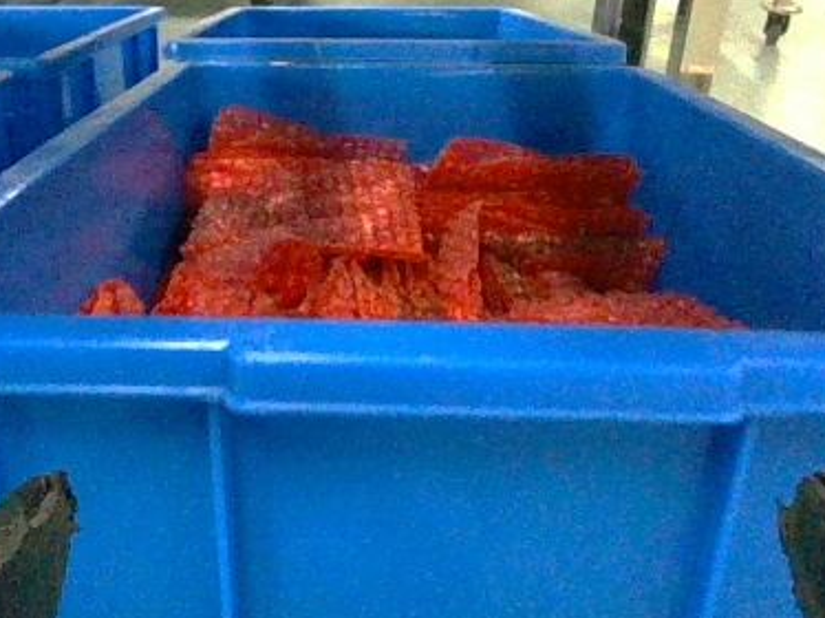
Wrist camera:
how do i move the hand so it points straight at the large blue bin at [378, 550], left/right and up/down
Roughly is fine.
0 inches to the left and 4 inches down

How far in front of the tool tip does the large blue bin at [378, 550] sit along the tool axis, ignoring sideways offset? Roughly is fine.
4 inches

